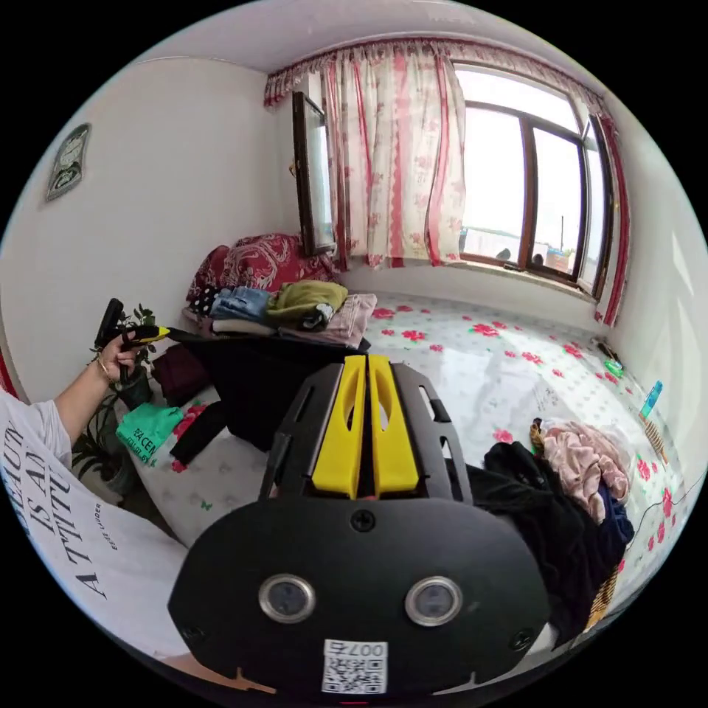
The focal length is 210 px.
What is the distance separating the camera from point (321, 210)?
1.65 metres

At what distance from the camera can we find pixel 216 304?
88.0cm

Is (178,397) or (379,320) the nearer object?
(178,397)

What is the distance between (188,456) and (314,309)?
2.612 ft

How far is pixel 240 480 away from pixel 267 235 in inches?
66.34

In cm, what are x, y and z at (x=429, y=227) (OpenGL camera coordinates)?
(65.4, 116.9, -153.7)

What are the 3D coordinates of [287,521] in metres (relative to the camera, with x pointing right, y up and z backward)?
(-0.018, -0.043, -0.044)

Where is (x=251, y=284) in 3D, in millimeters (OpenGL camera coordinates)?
(-697, 514, -1242)

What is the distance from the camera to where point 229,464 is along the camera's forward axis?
0.61 metres

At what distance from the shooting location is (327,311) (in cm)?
84.0

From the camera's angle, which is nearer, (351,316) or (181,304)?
(351,316)

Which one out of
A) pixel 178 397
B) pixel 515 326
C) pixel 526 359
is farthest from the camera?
pixel 515 326

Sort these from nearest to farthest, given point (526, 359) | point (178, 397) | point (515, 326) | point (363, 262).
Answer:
1. point (178, 397)
2. point (526, 359)
3. point (515, 326)
4. point (363, 262)

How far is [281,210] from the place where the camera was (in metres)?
1.88

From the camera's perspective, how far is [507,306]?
5.511 feet

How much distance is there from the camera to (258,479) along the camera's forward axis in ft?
1.90

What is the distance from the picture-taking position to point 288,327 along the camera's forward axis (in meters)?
0.91

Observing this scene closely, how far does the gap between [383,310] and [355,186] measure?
3.969 ft

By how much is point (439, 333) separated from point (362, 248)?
1.09 meters

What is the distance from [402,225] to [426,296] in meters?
0.72

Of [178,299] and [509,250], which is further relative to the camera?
[509,250]

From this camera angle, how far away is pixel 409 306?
182.5 centimetres

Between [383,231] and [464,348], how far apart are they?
49.55 inches
